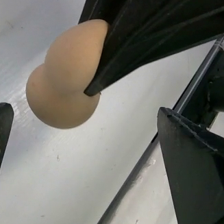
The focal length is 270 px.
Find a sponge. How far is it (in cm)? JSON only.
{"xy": [63, 87], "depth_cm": 11.0}
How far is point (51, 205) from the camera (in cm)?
27.5
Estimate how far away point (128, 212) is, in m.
0.355
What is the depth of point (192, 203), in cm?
9.6
